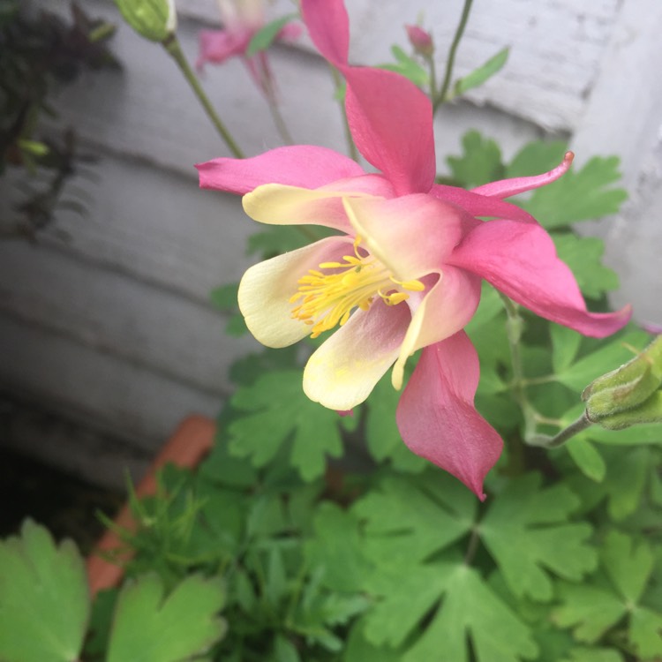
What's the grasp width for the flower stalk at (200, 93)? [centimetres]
0.2 centimetres

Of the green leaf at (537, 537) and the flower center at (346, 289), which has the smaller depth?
the flower center

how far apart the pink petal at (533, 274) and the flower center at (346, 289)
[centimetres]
3.8 centimetres

